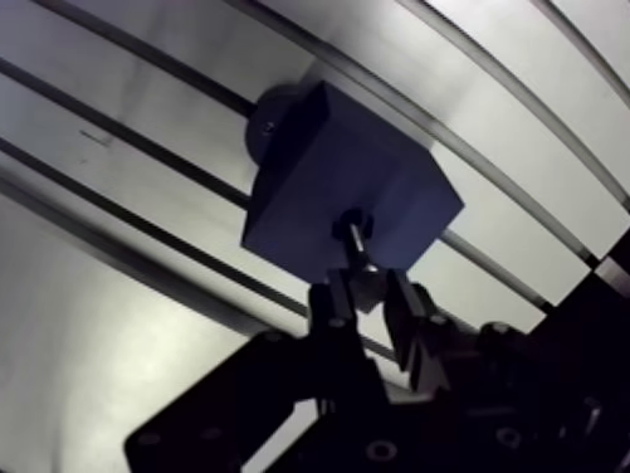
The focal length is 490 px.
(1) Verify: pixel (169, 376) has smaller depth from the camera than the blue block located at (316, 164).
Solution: No
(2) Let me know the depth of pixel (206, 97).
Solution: Approximately 254mm
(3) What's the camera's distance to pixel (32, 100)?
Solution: Approximately 247mm
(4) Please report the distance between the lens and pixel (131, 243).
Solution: Approximately 303mm
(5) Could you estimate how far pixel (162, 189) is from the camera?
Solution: Approximately 282mm
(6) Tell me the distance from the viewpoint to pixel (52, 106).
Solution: Approximately 250mm
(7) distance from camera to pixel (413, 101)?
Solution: Approximately 258mm
